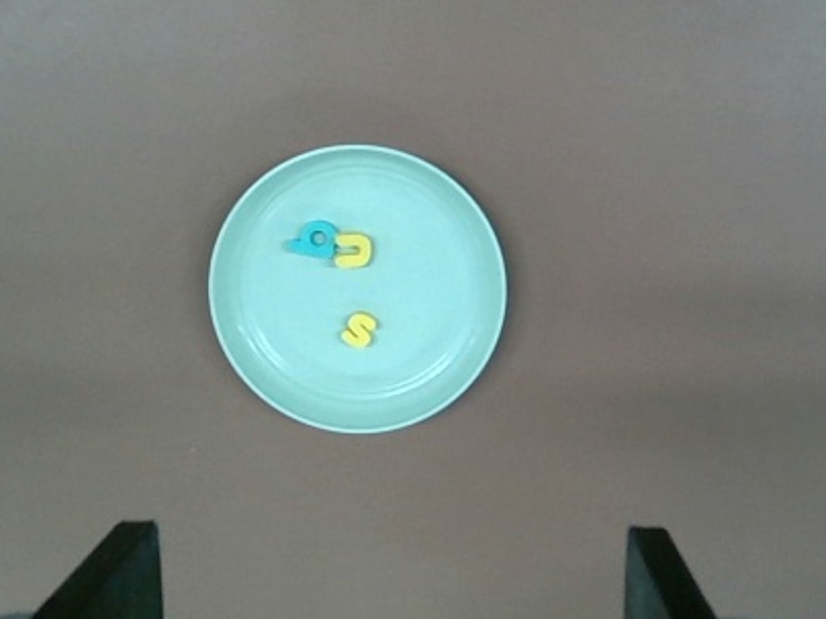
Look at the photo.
**Question:** Width of the blue plate seen at 432,284 please.
**Answer:** Just about 19.9 cm.

**Question:** please estimate depth for the blue plate seen at 432,284
**Answer:** Depth: 54.9 cm.

